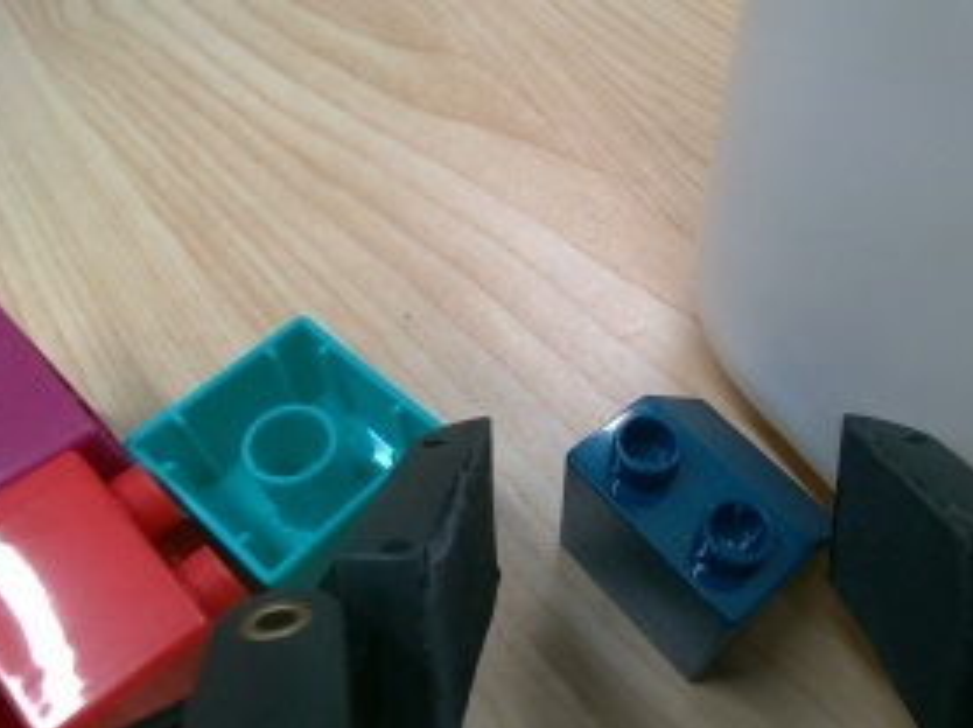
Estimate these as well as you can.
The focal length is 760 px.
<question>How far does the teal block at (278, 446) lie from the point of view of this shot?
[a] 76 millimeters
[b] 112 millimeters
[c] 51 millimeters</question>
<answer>[b] 112 millimeters</answer>
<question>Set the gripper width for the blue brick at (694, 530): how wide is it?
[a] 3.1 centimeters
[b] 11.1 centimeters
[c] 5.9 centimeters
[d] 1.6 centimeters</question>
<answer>[a] 3.1 centimeters</answer>
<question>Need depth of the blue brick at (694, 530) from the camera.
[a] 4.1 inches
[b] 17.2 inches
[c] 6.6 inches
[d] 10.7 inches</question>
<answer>[a] 4.1 inches</answer>
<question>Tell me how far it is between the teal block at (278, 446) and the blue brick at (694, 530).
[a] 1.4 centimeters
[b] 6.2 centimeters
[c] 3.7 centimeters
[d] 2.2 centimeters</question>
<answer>[b] 6.2 centimeters</answer>
